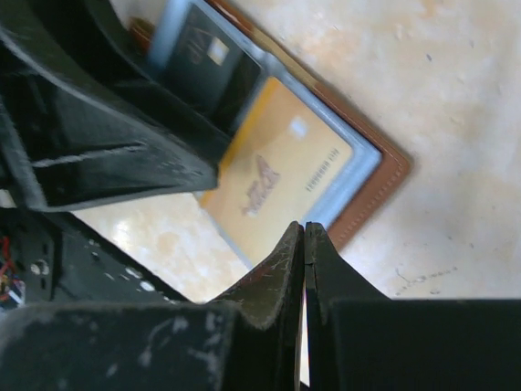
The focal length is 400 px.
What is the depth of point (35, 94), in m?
0.17
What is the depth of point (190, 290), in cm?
25.7
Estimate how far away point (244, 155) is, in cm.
20.0
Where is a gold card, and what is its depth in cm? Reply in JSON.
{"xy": [286, 157], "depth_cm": 18.8}
